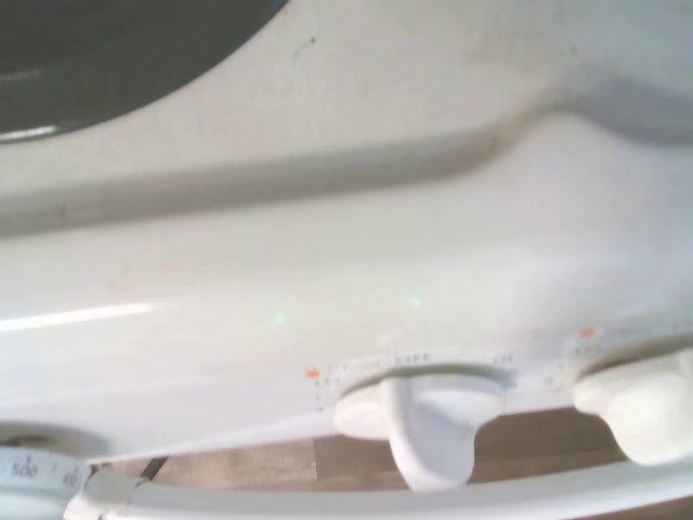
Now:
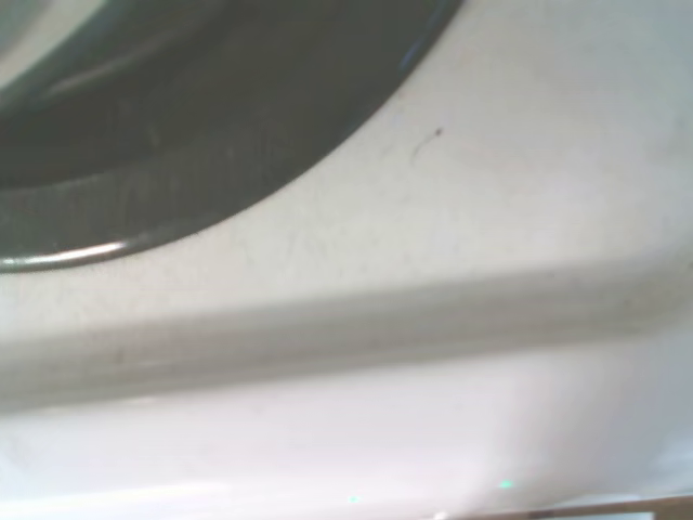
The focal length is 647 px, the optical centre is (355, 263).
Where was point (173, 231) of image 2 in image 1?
[108, 112]
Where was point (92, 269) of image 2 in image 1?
[43, 142]
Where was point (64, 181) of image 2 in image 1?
[25, 72]
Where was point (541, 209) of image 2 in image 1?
[388, 100]
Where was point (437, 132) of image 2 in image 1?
[312, 40]
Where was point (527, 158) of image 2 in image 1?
[378, 62]
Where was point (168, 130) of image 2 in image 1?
[106, 34]
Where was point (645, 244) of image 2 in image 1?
[463, 126]
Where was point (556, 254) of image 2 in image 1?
[398, 133]
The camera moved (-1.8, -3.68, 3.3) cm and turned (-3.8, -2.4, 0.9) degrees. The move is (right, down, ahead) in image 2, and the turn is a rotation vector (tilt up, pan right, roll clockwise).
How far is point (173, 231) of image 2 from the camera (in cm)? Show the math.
Same point in image 1: (108, 112)
Lens distortion: small
With the camera's turn undone = (108, 112) rotated by (3.8, 2.4, -0.9) degrees = (132, 72)
Disparity in y = 72 - 231 = -159 px
Pixels from centre = 72 - 263 = -191 px
Depth = (focal length * move down - pixels from centre * move ahead) / disparity = (647 * (-3.68) - (-191) * 3.3) / (-159) = (-2380.96 - (-630.3)) / (-159) = -1750.66 / (-159) = 11.0 cm
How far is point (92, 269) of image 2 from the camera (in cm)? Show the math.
Same point in image 1: (43, 142)
Lens distortion: small
With the camera's turn undone = (43, 142) rotated by (3.8, 2.4, -0.9) degrees = (69, 104)
Disparity in y = 104 - 269 = -165 px
Pixels from centre = 104 - 263 = -159 px
Depth = (focal length * move down - pixels from centre * move ahead) / disparity = (647 * (-3.68) - (-159) * 3.3) / (-165) = (-2380.96 - (-524.7)) / (-165) = -1856.26 / (-165) = 11.3 cm
